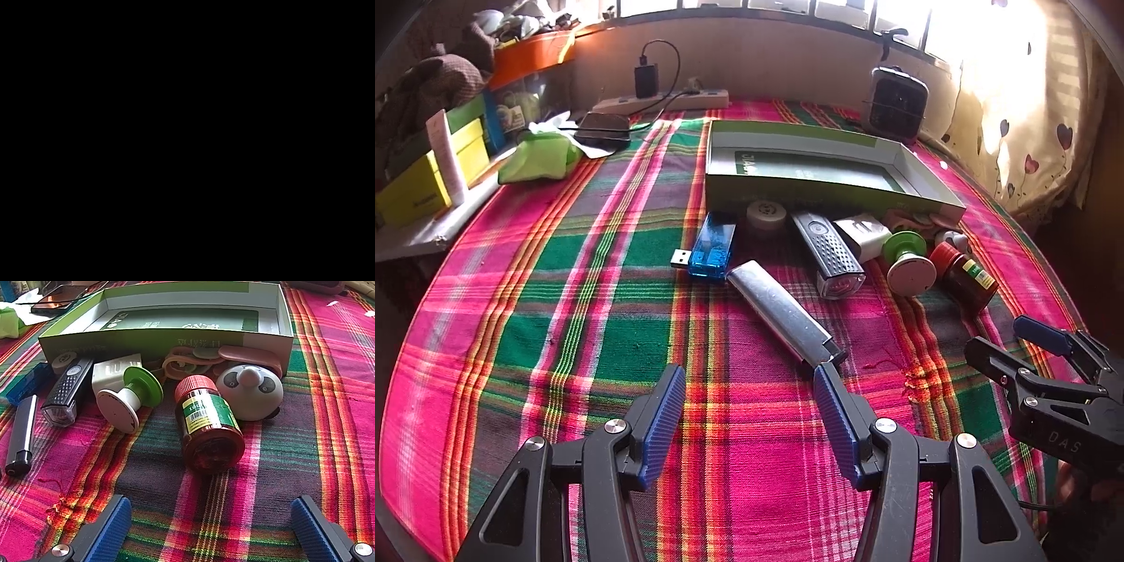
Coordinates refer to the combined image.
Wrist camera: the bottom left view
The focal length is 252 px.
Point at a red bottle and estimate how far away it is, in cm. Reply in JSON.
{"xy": [208, 422], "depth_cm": 11.8}
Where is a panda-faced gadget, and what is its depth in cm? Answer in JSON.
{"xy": [249, 396], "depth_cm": 15.8}
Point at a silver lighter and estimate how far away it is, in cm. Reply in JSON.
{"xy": [22, 435], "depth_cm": 15.1}
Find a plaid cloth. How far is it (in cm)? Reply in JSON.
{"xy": [373, 445], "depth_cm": 14.5}
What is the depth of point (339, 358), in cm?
21.5
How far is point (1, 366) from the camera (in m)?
0.26
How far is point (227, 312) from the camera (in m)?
0.28
